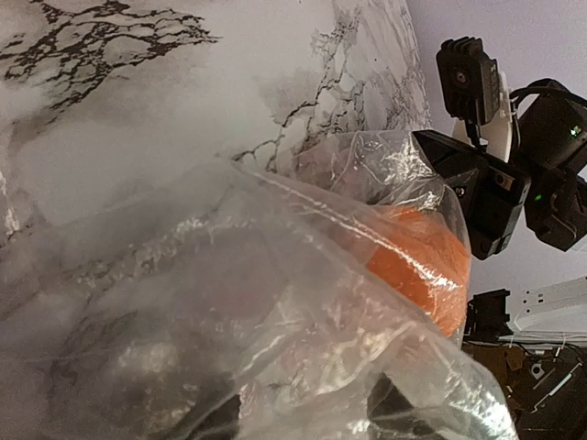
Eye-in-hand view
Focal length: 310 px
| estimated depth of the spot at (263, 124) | 11.4cm |
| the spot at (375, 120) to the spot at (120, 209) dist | 21.0cm |
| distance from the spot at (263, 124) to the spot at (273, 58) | 3.3cm |
